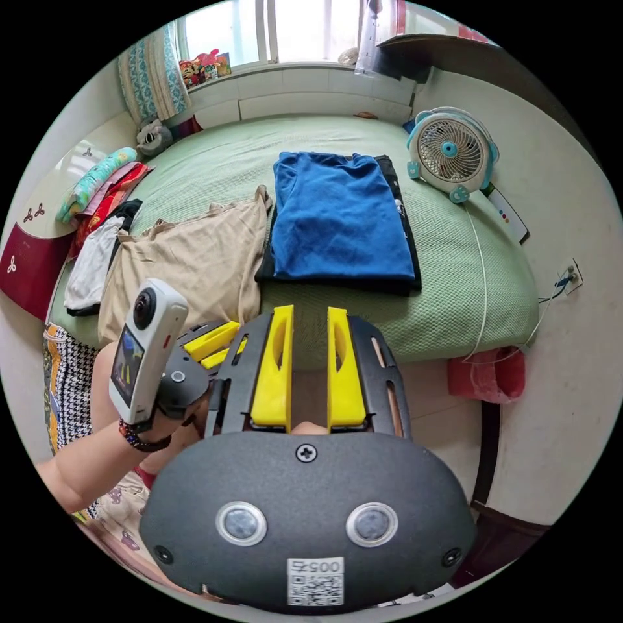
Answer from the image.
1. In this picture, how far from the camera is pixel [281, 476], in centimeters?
Approx. 4.0 cm
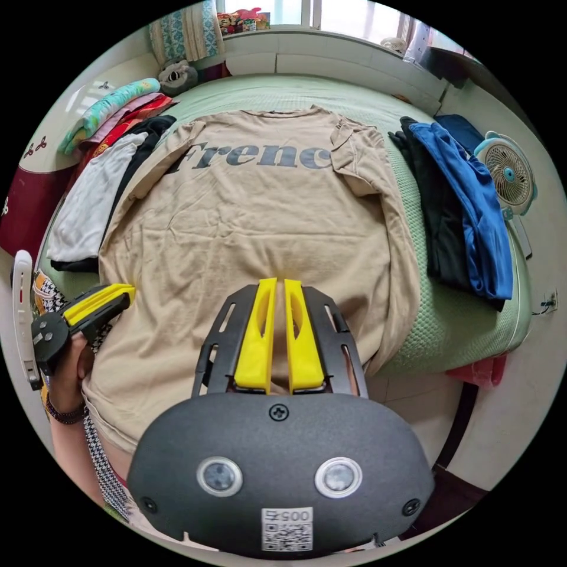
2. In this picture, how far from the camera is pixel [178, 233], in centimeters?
Approx. 21.7 cm
